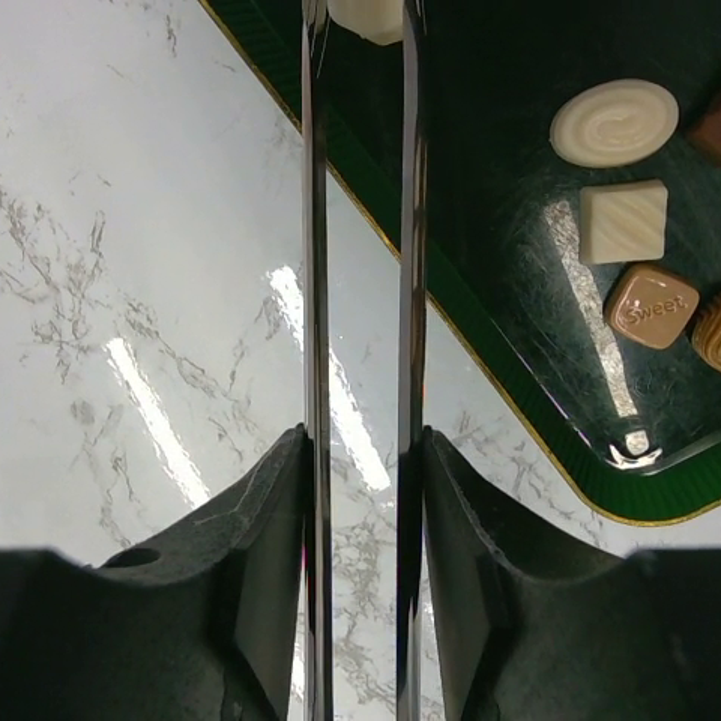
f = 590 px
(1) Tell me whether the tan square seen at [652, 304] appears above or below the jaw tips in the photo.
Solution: In the photo, the tan square seen at [652, 304] is above the jaw tips.
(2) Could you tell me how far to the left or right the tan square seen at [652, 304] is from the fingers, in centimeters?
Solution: Around 10.0 cm to the right.
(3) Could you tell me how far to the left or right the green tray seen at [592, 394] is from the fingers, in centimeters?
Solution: Around 8.8 cm to the right.
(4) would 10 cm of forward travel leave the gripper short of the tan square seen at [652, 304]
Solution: No
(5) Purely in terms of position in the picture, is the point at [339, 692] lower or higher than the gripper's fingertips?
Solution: In the picture, the point at [339, 692] appears lower than the gripper's fingertips.
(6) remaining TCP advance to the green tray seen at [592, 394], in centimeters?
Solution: Around 5.7 cm to go.
